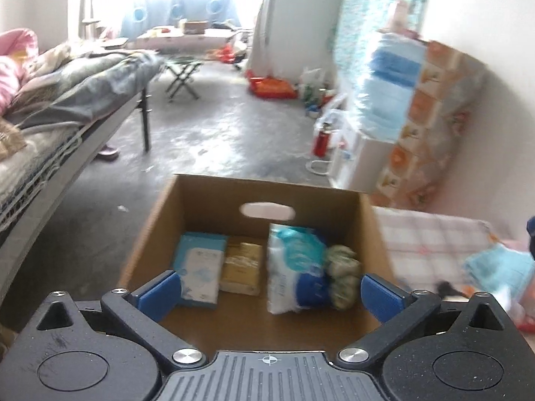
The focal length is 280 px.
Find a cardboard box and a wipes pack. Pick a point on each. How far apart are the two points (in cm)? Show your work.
Cardboard box: at (200, 204), depth ≈ 40.5 cm
Wipes pack: at (298, 282), depth ≈ 33.4 cm
Gap across the image ≈ 16.7 cm
Depth gap = 40.5 - 33.4 = 7.1 cm
Distance = sqrt(gap across the image^2 + depth gap^2) = sqrt(16.7^2 + 7.1^2) = 18.1 cm
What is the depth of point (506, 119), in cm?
53.6
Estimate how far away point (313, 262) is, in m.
0.356
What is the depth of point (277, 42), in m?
2.079
